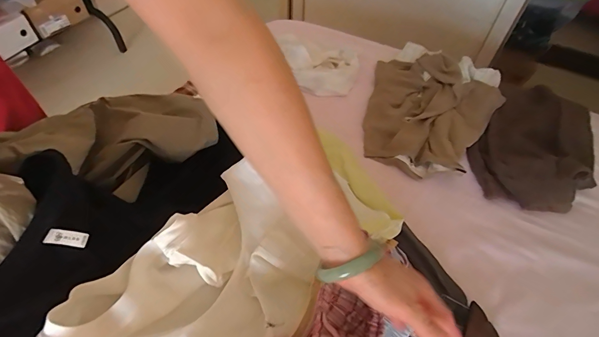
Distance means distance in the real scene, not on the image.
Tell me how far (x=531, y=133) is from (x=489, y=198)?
188mm

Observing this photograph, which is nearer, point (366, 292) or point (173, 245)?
point (366, 292)

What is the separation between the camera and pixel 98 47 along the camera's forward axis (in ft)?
5.160

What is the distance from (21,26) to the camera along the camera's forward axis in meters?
1.240

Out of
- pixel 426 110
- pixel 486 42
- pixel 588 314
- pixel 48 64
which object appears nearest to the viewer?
pixel 588 314

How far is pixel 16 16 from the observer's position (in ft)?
3.996

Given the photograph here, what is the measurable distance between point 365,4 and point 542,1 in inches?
32.35

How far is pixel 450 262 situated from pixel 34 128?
62.1 cm

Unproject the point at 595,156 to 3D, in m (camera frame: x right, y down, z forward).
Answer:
(0.585, -0.024, 0.684)

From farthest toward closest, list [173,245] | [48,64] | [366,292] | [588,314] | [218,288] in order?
[48,64]
[588,314]
[218,288]
[173,245]
[366,292]

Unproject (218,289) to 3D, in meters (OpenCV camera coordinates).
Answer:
(-0.102, 0.152, 0.435)

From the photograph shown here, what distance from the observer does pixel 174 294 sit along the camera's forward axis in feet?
1.388

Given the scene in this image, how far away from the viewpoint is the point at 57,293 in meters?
0.359

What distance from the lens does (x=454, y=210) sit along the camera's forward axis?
1.981 feet

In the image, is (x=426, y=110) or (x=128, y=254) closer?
(x=128, y=254)

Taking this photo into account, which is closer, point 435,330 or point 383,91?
point 435,330

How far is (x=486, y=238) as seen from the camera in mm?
571

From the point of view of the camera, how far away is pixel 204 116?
578 mm

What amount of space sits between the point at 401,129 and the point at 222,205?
1.289ft

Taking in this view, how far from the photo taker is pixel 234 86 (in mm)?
270

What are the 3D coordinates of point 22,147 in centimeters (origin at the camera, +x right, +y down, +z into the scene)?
(-32.3, -2.5, 40.4)

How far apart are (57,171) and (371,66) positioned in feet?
2.149

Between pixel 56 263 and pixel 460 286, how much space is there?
0.524 meters
